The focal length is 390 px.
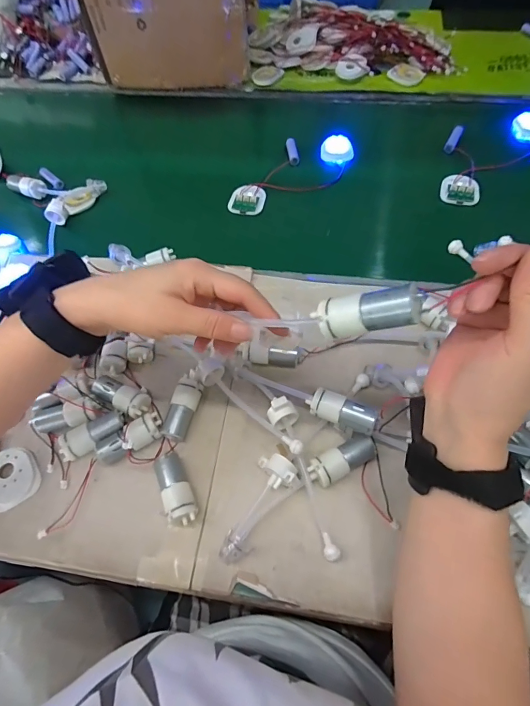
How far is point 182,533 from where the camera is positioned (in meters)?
0.346

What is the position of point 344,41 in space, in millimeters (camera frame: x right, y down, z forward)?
(144, -566, 708)

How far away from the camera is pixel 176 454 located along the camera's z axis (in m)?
0.371

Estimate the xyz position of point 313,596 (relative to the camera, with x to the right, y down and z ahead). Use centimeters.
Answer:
(3.9, 19.7, 31.5)

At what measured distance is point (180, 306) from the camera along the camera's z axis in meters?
0.263

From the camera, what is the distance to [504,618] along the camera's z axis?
24.5 cm

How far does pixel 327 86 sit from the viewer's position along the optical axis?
2.285 ft

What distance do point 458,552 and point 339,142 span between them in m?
0.581

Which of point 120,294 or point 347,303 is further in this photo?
point 120,294

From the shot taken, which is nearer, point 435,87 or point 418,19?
point 435,87

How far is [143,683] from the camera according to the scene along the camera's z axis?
21.7cm

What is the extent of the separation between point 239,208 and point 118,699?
52.2 centimetres

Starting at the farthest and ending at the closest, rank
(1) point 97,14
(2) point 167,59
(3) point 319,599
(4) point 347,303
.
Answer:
(2) point 167,59 → (1) point 97,14 → (3) point 319,599 → (4) point 347,303

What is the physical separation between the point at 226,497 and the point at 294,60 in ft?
2.529

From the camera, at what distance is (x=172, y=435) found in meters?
0.373

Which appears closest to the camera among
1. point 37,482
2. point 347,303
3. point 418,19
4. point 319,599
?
point 347,303

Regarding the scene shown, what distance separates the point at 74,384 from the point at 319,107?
2.067ft

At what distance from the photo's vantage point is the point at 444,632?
0.795 ft

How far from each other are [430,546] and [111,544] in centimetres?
26.4

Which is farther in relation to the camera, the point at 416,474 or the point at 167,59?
the point at 167,59

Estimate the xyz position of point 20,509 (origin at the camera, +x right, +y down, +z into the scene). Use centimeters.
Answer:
(-22.8, 14.6, 36.4)

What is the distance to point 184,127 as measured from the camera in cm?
80.9

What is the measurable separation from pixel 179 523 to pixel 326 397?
0.169m
